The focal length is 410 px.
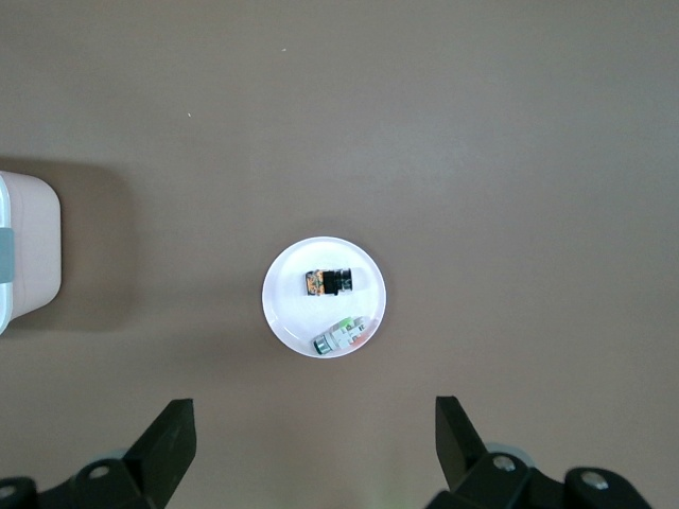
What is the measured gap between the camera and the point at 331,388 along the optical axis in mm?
647

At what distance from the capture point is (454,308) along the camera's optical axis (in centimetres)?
63.3

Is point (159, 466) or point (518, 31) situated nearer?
point (159, 466)

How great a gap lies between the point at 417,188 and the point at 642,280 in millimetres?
378

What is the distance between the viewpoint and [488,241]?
2.039ft

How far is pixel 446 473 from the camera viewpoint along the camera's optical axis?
13.4cm

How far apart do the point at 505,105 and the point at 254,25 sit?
383mm

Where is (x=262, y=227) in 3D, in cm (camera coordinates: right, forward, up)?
(-11.9, 62.0, 4.3)

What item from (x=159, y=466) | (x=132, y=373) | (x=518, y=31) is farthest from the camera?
(x=132, y=373)

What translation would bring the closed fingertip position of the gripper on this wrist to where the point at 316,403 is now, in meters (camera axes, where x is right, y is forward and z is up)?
(-0.029, 0.486, -0.174)

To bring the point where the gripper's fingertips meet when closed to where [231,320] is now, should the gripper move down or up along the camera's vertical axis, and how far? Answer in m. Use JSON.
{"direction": "down", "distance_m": 0.040}

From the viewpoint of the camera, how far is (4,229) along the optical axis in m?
0.47

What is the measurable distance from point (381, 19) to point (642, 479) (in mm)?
830

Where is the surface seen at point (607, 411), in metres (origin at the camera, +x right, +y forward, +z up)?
(0.425, 0.651, -0.250)

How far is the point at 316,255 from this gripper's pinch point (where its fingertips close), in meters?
0.46

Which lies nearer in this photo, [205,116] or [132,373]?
[205,116]

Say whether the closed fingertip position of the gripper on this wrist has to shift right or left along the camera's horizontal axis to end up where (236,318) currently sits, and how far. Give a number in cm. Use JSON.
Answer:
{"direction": "left", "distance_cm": 15.3}

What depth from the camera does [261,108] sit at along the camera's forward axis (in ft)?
1.97

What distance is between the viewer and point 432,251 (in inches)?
24.55

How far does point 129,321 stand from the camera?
0.64 metres

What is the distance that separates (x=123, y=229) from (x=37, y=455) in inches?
15.71

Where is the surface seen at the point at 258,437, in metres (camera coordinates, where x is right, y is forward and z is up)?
(-0.134, 0.656, -0.291)

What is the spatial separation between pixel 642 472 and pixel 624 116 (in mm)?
567

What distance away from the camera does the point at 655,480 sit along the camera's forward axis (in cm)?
66.3

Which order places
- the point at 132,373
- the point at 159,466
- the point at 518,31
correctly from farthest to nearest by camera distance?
1. the point at 132,373
2. the point at 518,31
3. the point at 159,466

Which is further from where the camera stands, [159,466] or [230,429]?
[230,429]

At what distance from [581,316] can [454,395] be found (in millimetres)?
233
